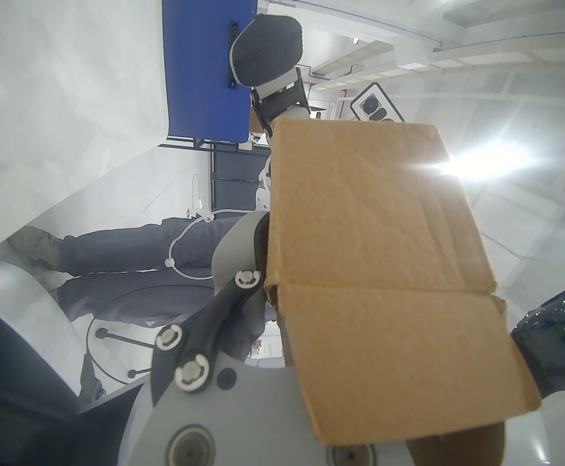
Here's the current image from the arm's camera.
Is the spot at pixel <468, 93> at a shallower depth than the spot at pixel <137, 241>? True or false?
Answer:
False
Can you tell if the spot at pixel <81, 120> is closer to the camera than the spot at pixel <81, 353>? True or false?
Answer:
True
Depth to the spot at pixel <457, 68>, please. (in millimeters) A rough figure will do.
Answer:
4014 mm
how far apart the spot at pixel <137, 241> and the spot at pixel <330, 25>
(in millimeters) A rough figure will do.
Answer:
6253 mm
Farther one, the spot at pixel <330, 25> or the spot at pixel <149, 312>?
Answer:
The spot at pixel <330, 25>
